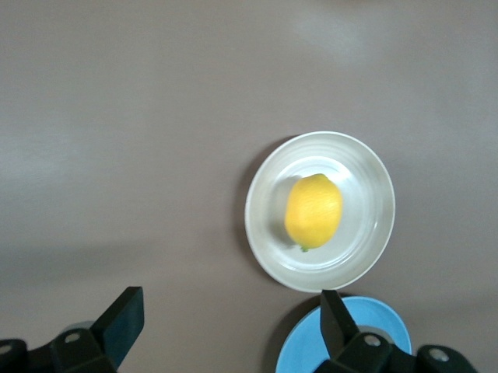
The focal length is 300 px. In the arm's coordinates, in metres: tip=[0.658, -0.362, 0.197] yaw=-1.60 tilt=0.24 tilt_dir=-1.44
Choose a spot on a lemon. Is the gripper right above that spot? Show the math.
Lemon: at (313, 213)
Where the gripper would land: (203, 234)
Error right in the image ≈ 0.110 m
Error up in the image ≈ 0.028 m
Image right, in the arm's axes = (cos(yaw), sin(yaw)) = (cos(-1.60), sin(-1.60)) = (-0.029, -1.000)
Image up, in the arm's axes = (-sin(yaw), cos(yaw)) = (1.000, -0.029)
Move = error right × image right + error up × image up = 0.110 × (-0.029, -1.000) + 0.028 × (1.000, -0.029) = (0.025, -0.111) m
Target = tip + move = (0.658, -0.362) + (0.025, -0.111) = (0.683, -0.473) m
Distance to move = √(0.025² + (-0.111)²) = 0.114 m
Lined up (within 0.02 m)? 0.114 ≥ 0.02, so no
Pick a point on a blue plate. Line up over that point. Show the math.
Blue plate: at (303, 353)
Where the gripper would land: (203, 234)
Error right in the image ≈ 0.124 m
Error up in the image ≈ -0.162 m
Image right, in the arm's axes = (cos(yaw), sin(yaw)) = (cos(-1.60), sin(-1.60)) = (-0.029, -1.000)
Image up, in the arm's axes = (-sin(yaw), cos(yaw)) = (1.000, -0.029)
Move = error right × image right + error up × image up = 0.124 × (-0.029, -1.000) + (-0.162) × (1.000, -0.029) = (-0.166, -0.119) m
Target = tip + move = (0.658, -0.362) + (-0.166, -0.119) = (0.492, -0.481) m
Distance to move = √((-0.166)² + (-0.119)²) = 0.204 m
Lined up to begin with (within 0.02 m)? 0.204 ≥ 0.02, so no
